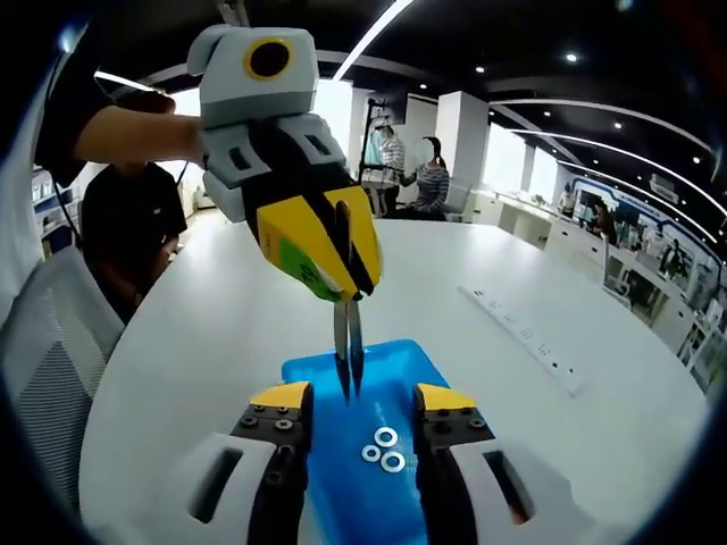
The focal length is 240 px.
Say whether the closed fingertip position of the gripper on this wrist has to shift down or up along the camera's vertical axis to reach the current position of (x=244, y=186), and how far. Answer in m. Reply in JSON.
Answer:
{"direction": "up", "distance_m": 0.103}

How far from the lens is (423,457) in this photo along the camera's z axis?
2.54 inches

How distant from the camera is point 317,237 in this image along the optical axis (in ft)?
0.291

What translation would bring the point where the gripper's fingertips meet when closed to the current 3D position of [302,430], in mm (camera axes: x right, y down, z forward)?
(-26, -9, -56)

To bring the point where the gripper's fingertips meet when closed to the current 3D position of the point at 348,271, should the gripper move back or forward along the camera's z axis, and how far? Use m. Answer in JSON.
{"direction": "back", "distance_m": 0.033}

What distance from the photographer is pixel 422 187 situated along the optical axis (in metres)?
1.967

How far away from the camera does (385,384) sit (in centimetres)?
22.2

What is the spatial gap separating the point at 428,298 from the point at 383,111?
1.791 metres

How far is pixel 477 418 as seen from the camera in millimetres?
73

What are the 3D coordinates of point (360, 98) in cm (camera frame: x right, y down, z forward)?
(-8.1, -319.9, 339.9)

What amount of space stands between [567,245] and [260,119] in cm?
261.1

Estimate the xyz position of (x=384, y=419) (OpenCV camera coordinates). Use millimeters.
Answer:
(17, 127, 188)

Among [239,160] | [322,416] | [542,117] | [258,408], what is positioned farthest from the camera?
[542,117]

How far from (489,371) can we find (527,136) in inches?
240.22

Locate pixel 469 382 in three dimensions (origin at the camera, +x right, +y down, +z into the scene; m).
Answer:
(0.117, 0.116, 0.233)

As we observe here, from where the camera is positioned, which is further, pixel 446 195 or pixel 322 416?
pixel 446 195

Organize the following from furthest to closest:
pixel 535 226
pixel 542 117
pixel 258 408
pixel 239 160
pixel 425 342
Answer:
1. pixel 542 117
2. pixel 535 226
3. pixel 425 342
4. pixel 239 160
5. pixel 258 408

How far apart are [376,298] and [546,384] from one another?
28.4cm

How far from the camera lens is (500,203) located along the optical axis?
8.551 ft

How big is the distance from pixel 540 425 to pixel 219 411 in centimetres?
32.4

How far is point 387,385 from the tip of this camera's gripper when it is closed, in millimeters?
108

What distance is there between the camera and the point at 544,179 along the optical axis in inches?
169.76

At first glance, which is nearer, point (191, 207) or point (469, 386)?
point (469, 386)

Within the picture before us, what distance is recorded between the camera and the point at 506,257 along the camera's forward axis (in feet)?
2.039

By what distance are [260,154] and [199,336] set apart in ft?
0.812

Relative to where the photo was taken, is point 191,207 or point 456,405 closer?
point 456,405

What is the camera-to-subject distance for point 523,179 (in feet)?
14.158
